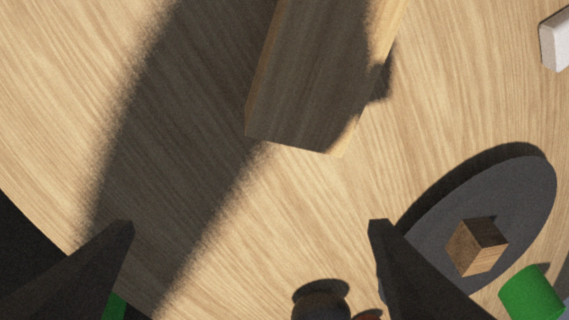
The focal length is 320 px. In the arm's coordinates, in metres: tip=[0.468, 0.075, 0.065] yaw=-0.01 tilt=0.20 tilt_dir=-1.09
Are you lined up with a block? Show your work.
Block: at (323, 51)
Where the gripper would land: (243, 122)
Offset right in the image ≈ 0.039 m
Offset up in the image ≈ 0.050 m
Image right, in the arm's axes = (cos(yaw), sin(yaw)) = (cos(-0.01), sin(-0.01)) = (1.000, -0.010)
Image up, in the arm's axes = (-sin(yaw), cos(yaw)) = (0.010, 1.000)
Move = offset right * image right + offset up * image up = 0.039 * (1.000, -0.010) + 0.050 * (0.010, 1.000) = (0.040, 0.050) m
Goal = tip + move = (0.468, 0.075) + (0.040, 0.050) = (0.508, 0.125) m
Distance to move = sqrt(0.040^2 + 0.050^2) = 0.064 m
Lined up (within 0.02 m)? 0.064 >= 0.02, so no
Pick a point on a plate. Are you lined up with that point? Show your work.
Plate: at (497, 198)
Where the gripper would land: (243, 122)
Offset right in the image ≈ 0.228 m
Offset up in the image ≈ -0.094 m
Image right, in the arm's axes = (cos(yaw), sin(yaw)) = (cos(-0.01), sin(-0.01)) = (1.000, -0.010)
Image up, in the arm's axes = (-sin(yaw), cos(yaw)) = (0.010, 1.000)
Move = offset right * image right + offset up * image up = 0.228 * (1.000, -0.010) + (-0.094) * (0.010, 1.000) = (0.227, -0.096) m
Goal = tip + move = (0.468, 0.075) + (0.227, -0.096) = (0.695, -0.021) m
Distance to move = sqrt(0.227^2 + (-0.096)^2) = 0.246 m
Lined up (within 0.02 m)? 0.246 >= 0.02, so no
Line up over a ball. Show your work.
Ball: at (320, 317)
Where the gripper would land: (243, 122)
Offset right in the image ≈ 0.050 m
Offset up in the image ≈ -0.168 m
Image right, in the arm's axes = (cos(yaw), sin(yaw)) = (cos(-0.01), sin(-0.01)) = (1.000, -0.010)
Image up, in the arm's axes = (-sin(yaw), cos(yaw)) = (0.010, 1.000)
Move = offset right * image right + offset up * image up = 0.050 * (1.000, -0.010) + (-0.168) * (0.010, 1.000) = (0.048, -0.169) m
Goal = tip + move = (0.468, 0.075) + (0.048, -0.169) = (0.516, -0.094) m
Distance to move = sqrt(0.048^2 + (-0.169)^2) = 0.176 m
Already lined up (within 0.02 m)? 0.176 >= 0.02, so no
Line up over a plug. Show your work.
Plug: at (564, 37)
Where the gripper would land: (243, 122)
Offset right in the image ≈ 0.229 m
Offset up in the image ≈ 0.065 m
Image right, in the arm's axes = (cos(yaw), sin(yaw)) = (cos(-0.01), sin(-0.01)) = (1.000, -0.010)
Image up, in the arm's axes = (-sin(yaw), cos(yaw)) = (0.010, 1.000)
Move = offset right * image right + offset up * image up = 0.229 * (1.000, -0.010) + 0.065 * (0.010, 1.000) = (0.230, 0.063) m
Goal = tip + move = (0.468, 0.075) + (0.230, 0.063) = (0.698, 0.138) m
Distance to move = sqrt(0.230^2 + 0.063^2) = 0.238 m
Already lined up (within 0.02 m)? 0.238 >= 0.02, so no
